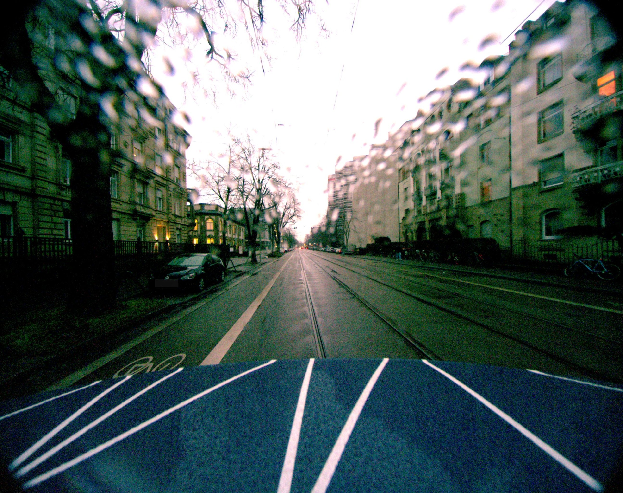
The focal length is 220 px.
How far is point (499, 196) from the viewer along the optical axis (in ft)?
62.0

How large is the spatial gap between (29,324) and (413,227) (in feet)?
105

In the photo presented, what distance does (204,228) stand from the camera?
38.8 m

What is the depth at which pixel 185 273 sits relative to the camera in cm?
797

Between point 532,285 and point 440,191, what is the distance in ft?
66.2

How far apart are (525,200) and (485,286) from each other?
1342 centimetres

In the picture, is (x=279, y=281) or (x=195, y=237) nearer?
(x=279, y=281)

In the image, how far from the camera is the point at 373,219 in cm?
5188

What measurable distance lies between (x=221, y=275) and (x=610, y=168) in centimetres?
2042

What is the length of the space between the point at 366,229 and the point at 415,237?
3679 centimetres

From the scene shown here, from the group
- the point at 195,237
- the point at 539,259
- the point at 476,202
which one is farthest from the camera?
the point at 195,237

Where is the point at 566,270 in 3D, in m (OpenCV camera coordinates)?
(10.71, 0.91, 9.23)

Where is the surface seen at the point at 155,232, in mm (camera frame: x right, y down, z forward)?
(-16095, -1711, 22399)

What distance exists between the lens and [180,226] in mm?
26809

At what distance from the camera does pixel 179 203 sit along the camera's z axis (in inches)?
1067

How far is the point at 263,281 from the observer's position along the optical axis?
11.4 metres

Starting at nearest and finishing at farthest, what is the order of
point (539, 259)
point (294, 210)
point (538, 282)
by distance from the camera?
point (538, 282)
point (539, 259)
point (294, 210)

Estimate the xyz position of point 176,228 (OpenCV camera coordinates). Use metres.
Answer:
(-16.17, -2.42, 25.94)

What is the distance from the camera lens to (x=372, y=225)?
52.0 metres

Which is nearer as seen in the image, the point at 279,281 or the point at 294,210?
the point at 279,281

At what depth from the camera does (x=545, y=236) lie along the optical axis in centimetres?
1569

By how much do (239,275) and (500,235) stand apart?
21604mm
